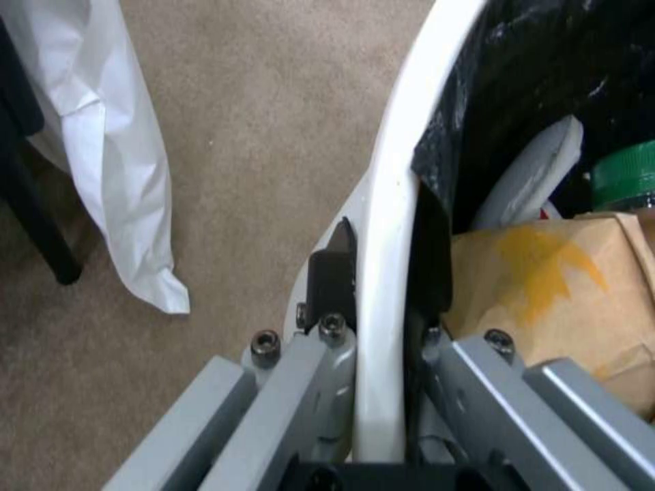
The spot at (389, 65) lies at roughly 0.745 meters from the camera.
The spot at (117, 406) lies at roughly 0.375 meters from the camera.
The spot at (81, 164) lies at roughly 0.297 meters from the camera.
The spot at (45, 206) lies at roughly 0.339 meters from the camera.
